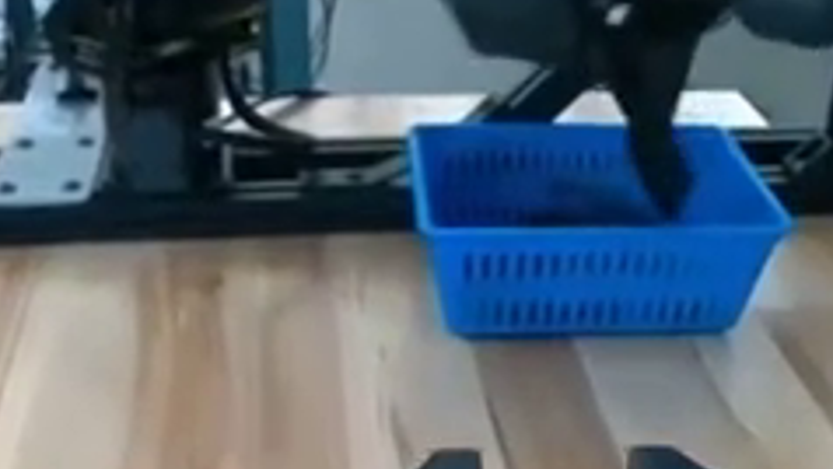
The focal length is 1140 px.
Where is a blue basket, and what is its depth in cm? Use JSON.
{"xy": [596, 232], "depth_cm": 45.1}
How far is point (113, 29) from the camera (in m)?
0.502
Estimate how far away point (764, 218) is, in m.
0.475
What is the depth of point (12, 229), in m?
0.537
